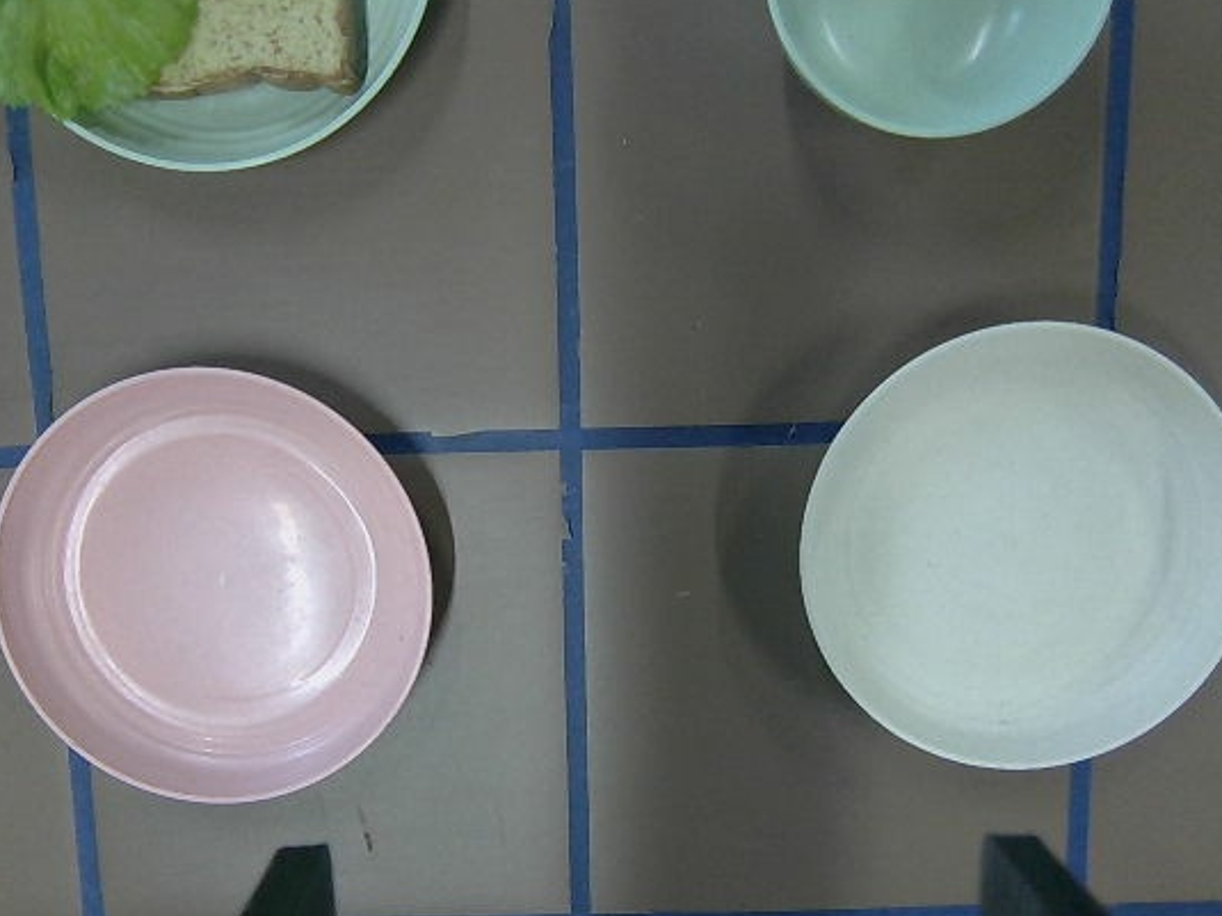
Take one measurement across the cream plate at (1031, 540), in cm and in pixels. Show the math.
True size: about 20.1 cm
Edge pixels: (1030, 323), (1030, 768)
Size in the image = 768 - 323 = 445 px
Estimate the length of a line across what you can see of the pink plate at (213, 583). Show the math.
True size: about 20.1 cm
Edge pixels: (211, 368), (211, 802)
Size in the image = 802 - 368 = 434 px
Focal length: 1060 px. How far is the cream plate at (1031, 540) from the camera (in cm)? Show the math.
Depth = focal length * true size / size in the image = 1060 * 20.1 / 445 = 47.9 cm
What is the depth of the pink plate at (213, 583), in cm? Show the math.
Depth = focal length * true size / size in the image = 1060 * 20.1 / 434 = 49.1 cm
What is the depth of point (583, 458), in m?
0.487
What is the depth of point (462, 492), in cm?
49.1
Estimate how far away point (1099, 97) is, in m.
0.460
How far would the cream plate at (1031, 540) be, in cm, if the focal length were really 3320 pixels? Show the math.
Depth = focal length * true size / size in the image = 3320 * 20.1 / 445 = 150.0 cm
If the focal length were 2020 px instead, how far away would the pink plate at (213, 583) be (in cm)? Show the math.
Depth = focal length * true size / size in the image = 2020 * 20.1 / 434 = 93.6 cm
